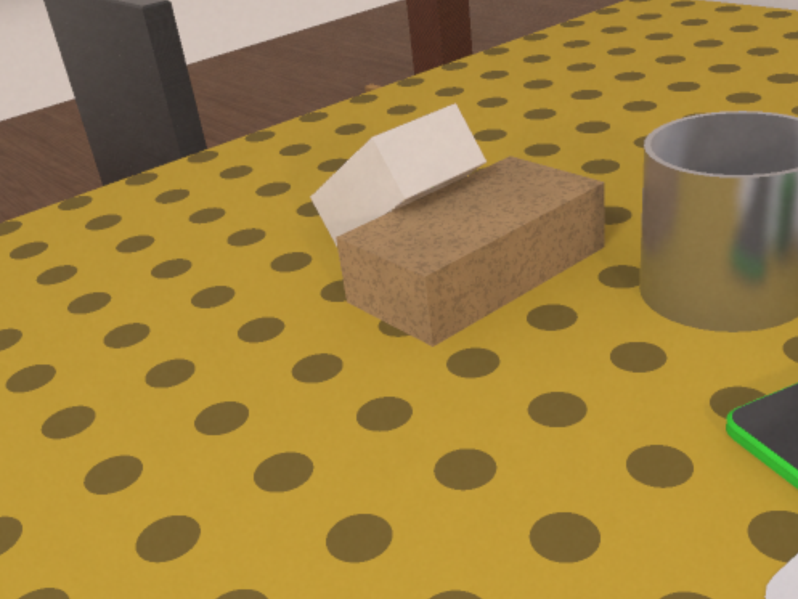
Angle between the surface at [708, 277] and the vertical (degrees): 0°
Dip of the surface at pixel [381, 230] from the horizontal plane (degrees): 0°
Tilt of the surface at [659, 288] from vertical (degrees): 0°
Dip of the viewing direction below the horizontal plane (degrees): 30°
